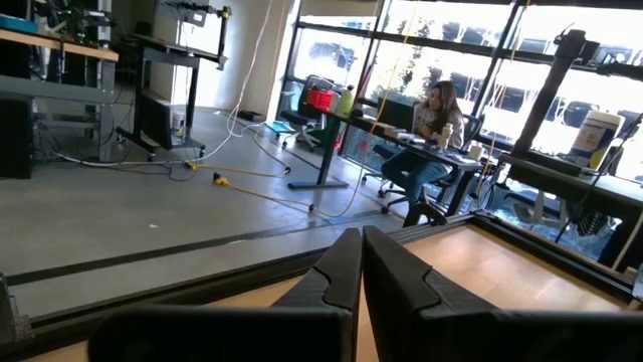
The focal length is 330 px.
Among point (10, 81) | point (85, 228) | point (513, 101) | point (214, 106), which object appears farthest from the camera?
point (214, 106)

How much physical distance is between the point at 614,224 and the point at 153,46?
9.072 ft

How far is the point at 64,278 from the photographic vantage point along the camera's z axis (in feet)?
4.51

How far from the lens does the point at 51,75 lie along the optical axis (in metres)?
2.31

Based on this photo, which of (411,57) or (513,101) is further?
(411,57)

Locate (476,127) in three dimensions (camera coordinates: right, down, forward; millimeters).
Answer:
(1468, -553, 3117)

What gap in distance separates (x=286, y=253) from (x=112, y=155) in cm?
182.5

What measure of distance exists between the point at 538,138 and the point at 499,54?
2.24 metres

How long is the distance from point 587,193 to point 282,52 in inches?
176.79

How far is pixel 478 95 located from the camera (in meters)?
3.13

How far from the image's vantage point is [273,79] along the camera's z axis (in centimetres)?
478.5

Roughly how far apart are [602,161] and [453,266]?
1021 millimetres

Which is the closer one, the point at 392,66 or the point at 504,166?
the point at 504,166

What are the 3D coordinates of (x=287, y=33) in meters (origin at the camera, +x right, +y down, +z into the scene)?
(-0.525, -2.164, 4.644)

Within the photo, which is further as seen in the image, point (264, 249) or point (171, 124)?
point (171, 124)

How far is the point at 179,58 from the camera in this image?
8.227ft

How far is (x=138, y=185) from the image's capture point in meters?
2.32

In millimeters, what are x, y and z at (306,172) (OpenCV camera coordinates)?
(-187, -130, 3492)

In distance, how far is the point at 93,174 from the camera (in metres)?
2.30

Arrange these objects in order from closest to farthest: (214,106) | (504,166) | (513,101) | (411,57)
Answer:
1. (504,166)
2. (513,101)
3. (411,57)
4. (214,106)

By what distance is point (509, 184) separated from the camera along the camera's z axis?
1.20m

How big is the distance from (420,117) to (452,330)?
8.581 ft

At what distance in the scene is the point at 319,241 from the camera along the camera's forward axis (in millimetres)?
2205
